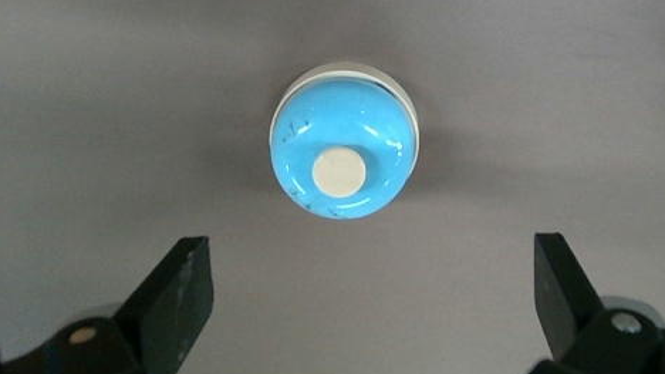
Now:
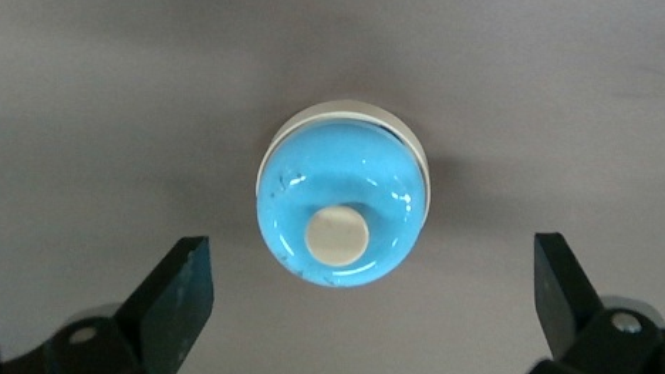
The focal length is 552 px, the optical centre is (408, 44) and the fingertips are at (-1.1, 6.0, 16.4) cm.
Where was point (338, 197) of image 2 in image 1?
[340, 141]
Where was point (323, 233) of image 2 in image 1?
[327, 170]
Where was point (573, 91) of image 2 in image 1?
[542, 53]
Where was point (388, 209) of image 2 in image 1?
[382, 153]
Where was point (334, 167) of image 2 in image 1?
[336, 116]
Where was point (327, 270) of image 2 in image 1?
[332, 203]
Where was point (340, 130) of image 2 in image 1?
[340, 85]
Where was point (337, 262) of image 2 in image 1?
[340, 194]
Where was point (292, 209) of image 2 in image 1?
[301, 152]
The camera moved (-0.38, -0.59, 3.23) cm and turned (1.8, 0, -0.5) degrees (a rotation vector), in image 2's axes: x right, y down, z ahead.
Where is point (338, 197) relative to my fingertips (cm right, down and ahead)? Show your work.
Match in image 1: (340, 141)
Lens distortion: small
Without the rotation = (340, 141) rotated by (-1.8, 0, 0.5) degrees = (339, 158)
Disparity in y = 158 - 197 = -39 px
Pixels from centre = 158 - 44 = 114 px
Depth = (focal length * move down - pixels from centre * move ahead) / disparity = (552 * (-0.59) - 114 * 3.23) / (-39) = (-325.68 - 368.22) / (-39) = -693.9 / (-39) = 17.8 cm
Right of the camera = (x - centre x) * depth / focal length = (338 - 408) * 17.8 / 552 = -2.3 cm
Down from the camera = (y - centre y) * depth / focal length = (197 - 44) * 17.8 / 552 = 4.9 cm
Offset = (right, down, depth) - fingertips = (-2.3, 4.9, 17.8) - (-1.1, 6.0, 16.4) = (-1.2, -1.1, 1.4) cm
Would closing now pinch that exact spot? no
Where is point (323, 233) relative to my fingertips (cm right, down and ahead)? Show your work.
Match in image 1: (327, 170)
Lens distortion: small
Without the rotation = (327, 170) rotated by (-1.8, 0, 0.5) degrees = (325, 188)
Disparity in y = 188 - 233 = -45 px
Pixels from centre = 188 - 44 = 144 px
Depth = (focal length * move down - pixels from centre * move ahead) / disparity = (552 * (-0.59) - 144 * 3.23) / (-45) = (-325.68 - 465.12) / (-45) = -790.8 / (-45) = 17.6 cm
Right of the camera = (x - centre x) * depth / focal length = (323 - 408) * 17.6 / 552 = -2.7 cm
Down from the camera = (y - centre y) * depth / focal length = (233 - 44) * 17.6 / 552 = 6.0 cm
Offset = (right, down, depth) - fingertips = (-2.7, 6.0, 17.6) - (-1.1, 6.0, 16.4) = (-1.6, 0.0, 1.2) cm
Would closing now pinch that exact spot? maybe
